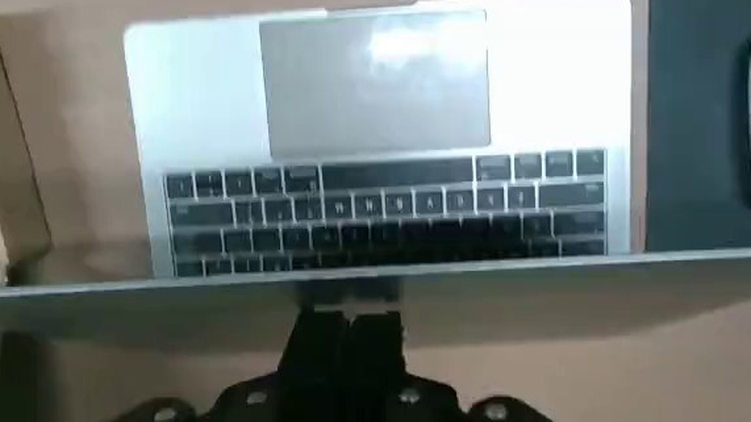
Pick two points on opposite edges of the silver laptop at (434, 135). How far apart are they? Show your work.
Actual size ≈ 30.8 cm
Opposite edges: (140, 154), (631, 123)
Apparent size = sqrt((631 - 140)^2 + (154 - 123)^2) = 492 px
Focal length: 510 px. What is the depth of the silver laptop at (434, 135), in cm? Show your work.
Depth = focal length * actual size / apparent size = 510 * 30.8 / 492 = 31.9 cm
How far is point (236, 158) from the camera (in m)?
0.321
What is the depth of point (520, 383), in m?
0.340
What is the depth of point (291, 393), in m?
0.109
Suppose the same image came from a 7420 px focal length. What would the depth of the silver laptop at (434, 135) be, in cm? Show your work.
Depth = focal length * actual size / apparent size = 7420 * 30.8 / 492 = 464.5 cm
